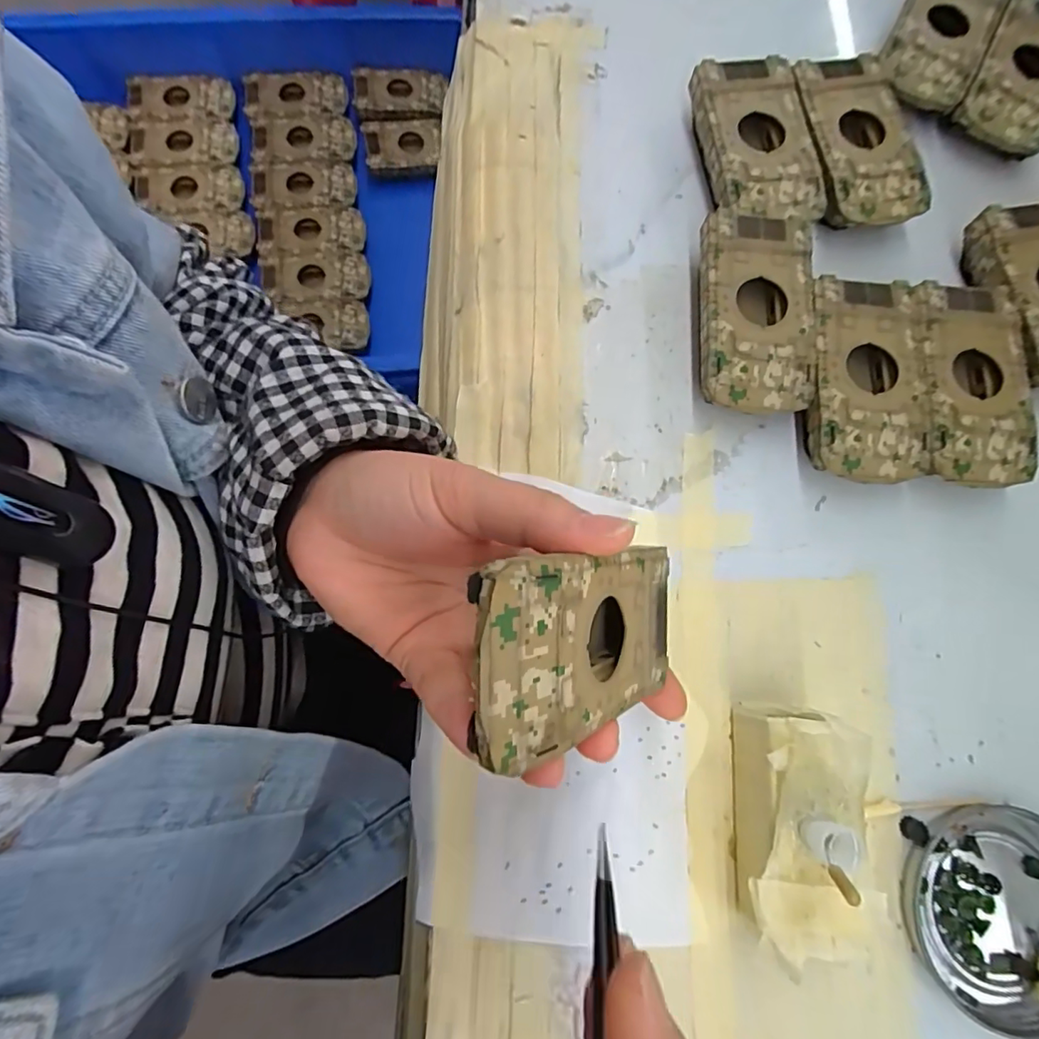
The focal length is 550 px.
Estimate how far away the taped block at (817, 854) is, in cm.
20.6
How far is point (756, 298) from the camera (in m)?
0.253
